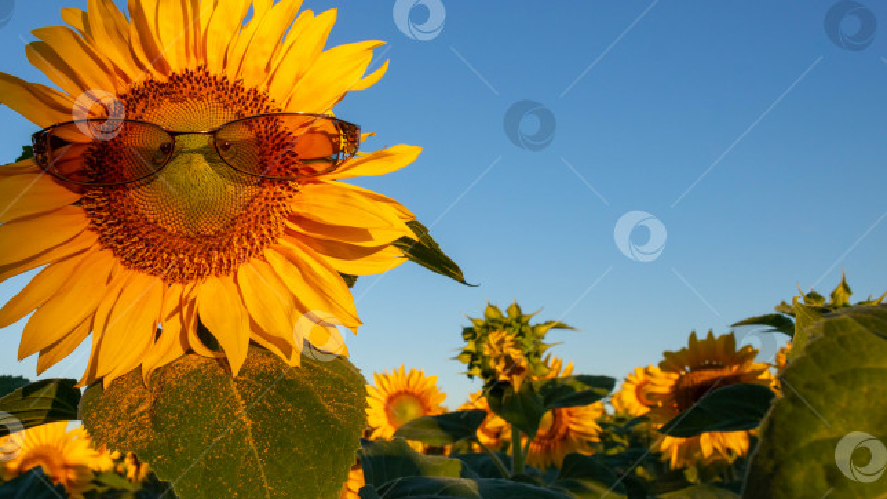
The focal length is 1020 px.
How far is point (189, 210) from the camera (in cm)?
45.1
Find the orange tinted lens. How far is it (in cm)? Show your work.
Location: (103, 150)
Edge pixels: (35, 152), (172, 149)
Size in pixels = √((172 − 35)² + (152 − 149)²) = 137 px
Physical size ≈ 6.0 cm
Depth = focal length × physical size ÷ size in pixels = 1020 × 6.0 ÷ 137 = 44.7 cm
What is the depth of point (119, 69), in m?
0.461
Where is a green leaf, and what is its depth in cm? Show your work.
Location: (243, 448)
Edge pixels: (91, 388), (339, 492)
Size in pixels = √((339 − 91)² + (492 − 388)²) = 269 px
Physical size ≈ 10.1 cm
Depth = focal length × physical size ÷ size in pixels = 1020 × 10.1 ÷ 269 = 38.3 cm
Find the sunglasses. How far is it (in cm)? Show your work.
Location: (227, 141)
Edge pixels: (35, 152), (357, 141)
Size in pixels = √((357 − 35)² + (152 − 141)²) = 322 px
Physical size ≈ 14.1 cm
Depth = focal length × physical size ÷ size in pixels = 1020 × 14.1 ÷ 322 = 44.7 cm
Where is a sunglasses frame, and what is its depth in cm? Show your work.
Location: (342, 126)
Edge pixels: (33, 150), (358, 139)
Size in pixels = √((358 − 33)² + (150 − 139)²) = 325 px
Physical size ≈ 14.2 cm
Depth = focal length × physical size ÷ size in pixels = 1020 × 14.2 ÷ 325 = 44.6 cm
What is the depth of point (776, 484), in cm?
25.1
